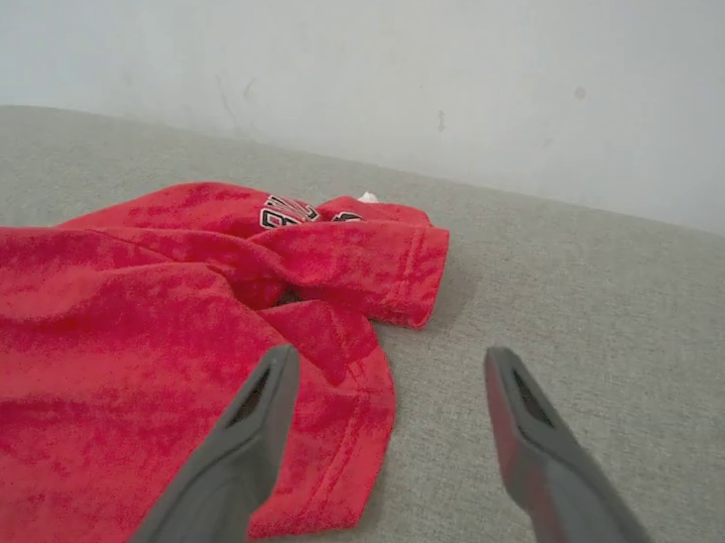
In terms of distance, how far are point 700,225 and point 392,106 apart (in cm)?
32.0

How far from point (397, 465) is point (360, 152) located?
0.435 m

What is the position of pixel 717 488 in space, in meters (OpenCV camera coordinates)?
(0.136, 0.082, 0.167)

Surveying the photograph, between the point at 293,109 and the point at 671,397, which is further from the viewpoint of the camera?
the point at 293,109

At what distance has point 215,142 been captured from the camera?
464 millimetres

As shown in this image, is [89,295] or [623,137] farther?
[623,137]

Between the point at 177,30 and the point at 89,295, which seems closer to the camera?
the point at 89,295

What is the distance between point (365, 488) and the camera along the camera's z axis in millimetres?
175

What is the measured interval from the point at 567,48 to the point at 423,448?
0.374 meters

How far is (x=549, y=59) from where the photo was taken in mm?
429

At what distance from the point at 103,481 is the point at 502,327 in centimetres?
18.8

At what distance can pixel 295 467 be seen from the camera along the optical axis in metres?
0.181

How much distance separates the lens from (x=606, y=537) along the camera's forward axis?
2.34 inches

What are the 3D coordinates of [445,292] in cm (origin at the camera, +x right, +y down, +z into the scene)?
(4.6, 1.1, 26.7)

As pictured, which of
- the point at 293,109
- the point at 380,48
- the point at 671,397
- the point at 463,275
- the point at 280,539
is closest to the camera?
the point at 280,539

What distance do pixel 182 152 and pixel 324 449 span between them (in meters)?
0.336

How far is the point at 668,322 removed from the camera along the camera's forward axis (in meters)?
0.244

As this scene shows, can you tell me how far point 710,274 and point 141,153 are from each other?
1.429 ft

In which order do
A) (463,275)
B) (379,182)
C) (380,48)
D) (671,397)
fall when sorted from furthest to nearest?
(380,48)
(379,182)
(463,275)
(671,397)

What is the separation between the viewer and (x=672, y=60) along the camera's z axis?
38.8cm

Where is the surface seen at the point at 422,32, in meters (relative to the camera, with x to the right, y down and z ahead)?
(0.055, -0.215, 0.466)

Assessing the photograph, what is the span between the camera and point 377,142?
1.804 ft

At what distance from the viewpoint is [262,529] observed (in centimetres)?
16.3
